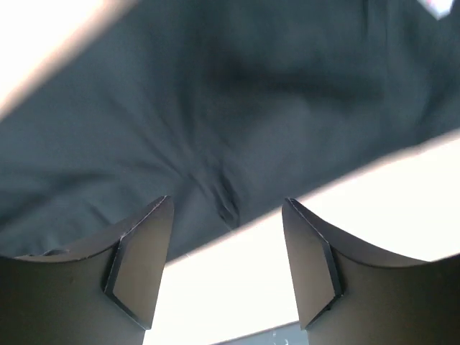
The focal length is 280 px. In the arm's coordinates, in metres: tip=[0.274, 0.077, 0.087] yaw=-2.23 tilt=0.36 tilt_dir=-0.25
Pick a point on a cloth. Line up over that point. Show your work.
Cloth: at (215, 93)
Going straight down, the gripper lands at: (242, 142)
Offset right in the picture ≈ -0.019 m
Offset up in the picture ≈ 0.037 m
Picture right, in the arm's axes = (cos(yaw), sin(yaw)) = (cos(-2.23), sin(-2.23)) = (-0.612, -0.790)
Picture up, in the arm's axes = (-sin(yaw), cos(yaw)) = (0.790, -0.612)
Move = offset right × picture right + offset up × picture up = -0.019 × (-0.612, -0.790) + 0.037 × (0.790, -0.612) = (0.041, -0.008) m
Target = tip + move = (0.274, 0.077) + (0.041, -0.008) = (0.315, 0.069) m
Distance to move = √(0.041² + (-0.008)²) = 0.042 m
Lined up before moving (within 0.02 m)? 0.042 ≥ 0.02, so no
